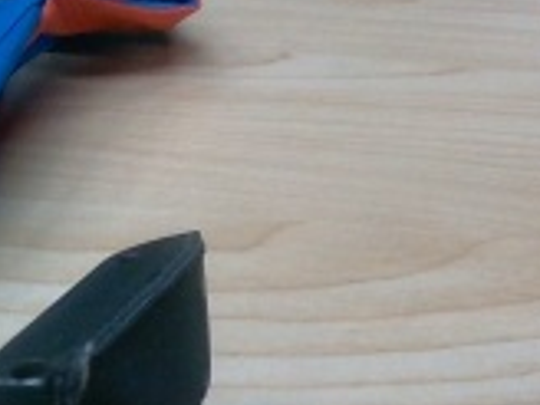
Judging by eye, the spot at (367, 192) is 20.8 cm from the camera.
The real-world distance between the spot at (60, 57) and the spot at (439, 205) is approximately 15.2 cm.
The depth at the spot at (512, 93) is 25.0 cm.
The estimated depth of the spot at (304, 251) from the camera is 18.8 cm.
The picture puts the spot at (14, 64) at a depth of 20.7 cm.
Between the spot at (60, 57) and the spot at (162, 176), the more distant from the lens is the spot at (60, 57).
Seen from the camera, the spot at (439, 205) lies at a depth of 20.1 cm.
